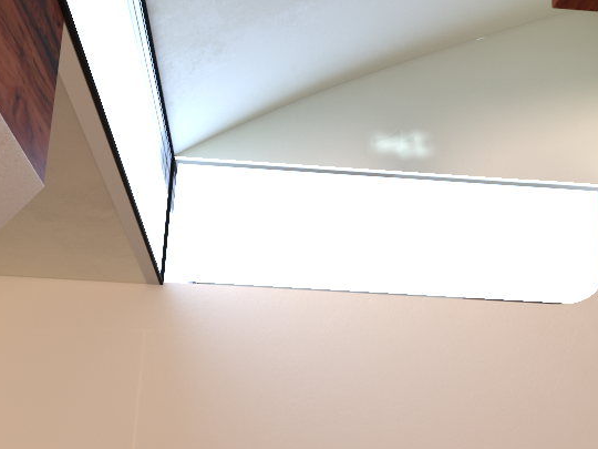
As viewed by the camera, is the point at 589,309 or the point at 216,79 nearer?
the point at 216,79

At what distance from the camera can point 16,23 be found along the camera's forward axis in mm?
1679

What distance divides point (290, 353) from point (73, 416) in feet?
3.18

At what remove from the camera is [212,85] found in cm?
409

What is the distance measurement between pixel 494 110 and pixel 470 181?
0.38 meters

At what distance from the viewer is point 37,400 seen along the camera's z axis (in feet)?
13.7

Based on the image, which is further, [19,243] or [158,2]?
[19,243]

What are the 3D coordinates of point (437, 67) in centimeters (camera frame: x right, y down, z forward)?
(67, -75, 482)

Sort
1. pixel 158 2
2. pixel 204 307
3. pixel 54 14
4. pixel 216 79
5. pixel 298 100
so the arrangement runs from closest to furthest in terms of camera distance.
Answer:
pixel 54 14 < pixel 158 2 < pixel 216 79 < pixel 204 307 < pixel 298 100

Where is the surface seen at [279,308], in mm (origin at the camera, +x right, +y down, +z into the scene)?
(-86, 375, 4354)

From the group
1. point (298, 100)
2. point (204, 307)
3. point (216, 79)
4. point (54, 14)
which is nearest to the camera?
point (54, 14)

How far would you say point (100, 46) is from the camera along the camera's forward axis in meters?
2.73

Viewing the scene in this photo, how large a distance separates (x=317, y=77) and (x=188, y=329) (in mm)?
1285

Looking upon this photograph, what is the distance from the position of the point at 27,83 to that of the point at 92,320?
2.64 meters

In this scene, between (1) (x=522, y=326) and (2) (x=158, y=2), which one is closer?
(2) (x=158, y=2)

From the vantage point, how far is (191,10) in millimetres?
3459

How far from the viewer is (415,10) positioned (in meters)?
4.31

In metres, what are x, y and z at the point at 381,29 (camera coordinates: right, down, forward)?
(0.36, -0.84, 4.35)

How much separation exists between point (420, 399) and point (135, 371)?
1248mm

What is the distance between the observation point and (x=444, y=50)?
15.9 ft

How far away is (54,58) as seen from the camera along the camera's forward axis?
199cm

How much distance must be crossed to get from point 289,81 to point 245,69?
1.25 ft

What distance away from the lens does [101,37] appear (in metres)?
2.74
